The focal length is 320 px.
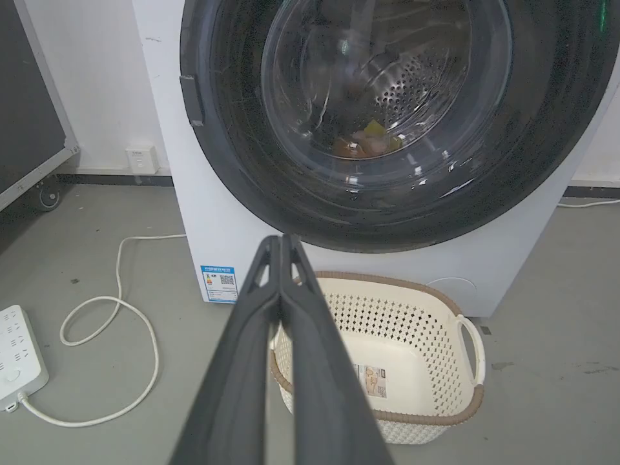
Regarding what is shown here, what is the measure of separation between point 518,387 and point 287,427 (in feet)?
1.407

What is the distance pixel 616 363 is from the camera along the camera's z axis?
0.635 meters

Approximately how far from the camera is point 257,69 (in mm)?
404

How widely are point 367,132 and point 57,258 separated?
917mm

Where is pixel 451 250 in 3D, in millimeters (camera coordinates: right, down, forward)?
(247, 32, 570)

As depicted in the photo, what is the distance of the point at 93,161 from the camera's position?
1114 millimetres

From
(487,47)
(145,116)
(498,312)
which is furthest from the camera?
(145,116)

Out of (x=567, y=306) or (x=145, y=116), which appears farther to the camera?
(x=145, y=116)

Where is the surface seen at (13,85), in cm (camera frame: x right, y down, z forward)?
(-83.2, -41.4, 78.1)

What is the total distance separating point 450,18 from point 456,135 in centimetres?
15.3

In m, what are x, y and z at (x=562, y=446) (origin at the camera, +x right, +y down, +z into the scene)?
(0.408, 0.347, 0.520)

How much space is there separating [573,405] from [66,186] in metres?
1.622

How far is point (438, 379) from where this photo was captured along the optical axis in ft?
1.834

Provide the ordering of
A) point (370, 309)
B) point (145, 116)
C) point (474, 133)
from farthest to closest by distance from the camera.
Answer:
point (145, 116) → point (370, 309) → point (474, 133)

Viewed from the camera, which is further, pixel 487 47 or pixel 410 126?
pixel 410 126

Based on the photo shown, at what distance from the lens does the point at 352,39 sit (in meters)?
0.405

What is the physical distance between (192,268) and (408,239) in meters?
0.560

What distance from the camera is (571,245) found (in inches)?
36.09

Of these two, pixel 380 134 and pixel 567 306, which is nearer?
pixel 380 134

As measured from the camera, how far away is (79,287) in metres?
0.754

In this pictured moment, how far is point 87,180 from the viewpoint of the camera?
1.154 meters

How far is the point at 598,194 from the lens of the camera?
43.11 inches

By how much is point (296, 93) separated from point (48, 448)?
0.698 m
